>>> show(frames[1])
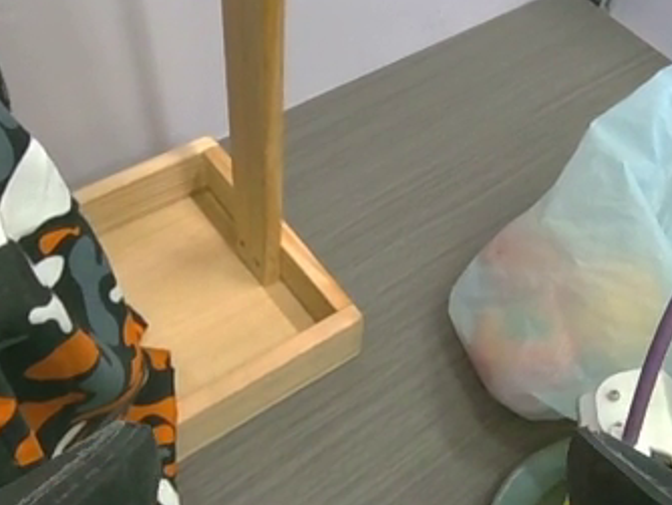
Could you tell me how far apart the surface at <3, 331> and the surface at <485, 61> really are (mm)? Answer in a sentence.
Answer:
The vector from the surface at <3, 331> to the surface at <485, 61> has a length of 770 mm.
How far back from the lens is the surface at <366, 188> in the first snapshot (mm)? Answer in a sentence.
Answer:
The depth of the surface at <366, 188> in the first snapshot is 759 mm.
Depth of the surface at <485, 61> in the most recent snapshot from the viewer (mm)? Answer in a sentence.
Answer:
From where the picture was taken, the surface at <485, 61> in the most recent snapshot is about 888 mm away.
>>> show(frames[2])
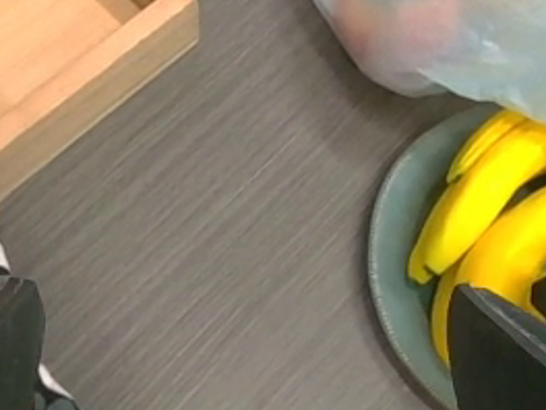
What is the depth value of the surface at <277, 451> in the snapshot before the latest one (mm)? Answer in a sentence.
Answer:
From the lens, the surface at <277, 451> in the snapshot before the latest one is about 584 mm away.
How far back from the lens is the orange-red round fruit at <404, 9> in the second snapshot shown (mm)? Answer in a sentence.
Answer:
The orange-red round fruit at <404, 9> in the second snapshot shown sits 455 mm from the camera.
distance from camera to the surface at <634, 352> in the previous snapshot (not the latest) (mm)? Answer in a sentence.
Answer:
The surface at <634, 352> in the previous snapshot (not the latest) is at a depth of 478 mm.
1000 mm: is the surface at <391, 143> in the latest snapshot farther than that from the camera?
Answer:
No.
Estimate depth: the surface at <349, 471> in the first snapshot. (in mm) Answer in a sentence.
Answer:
Looking through the camera, the surface at <349, 471> in the first snapshot is about 576 mm away.
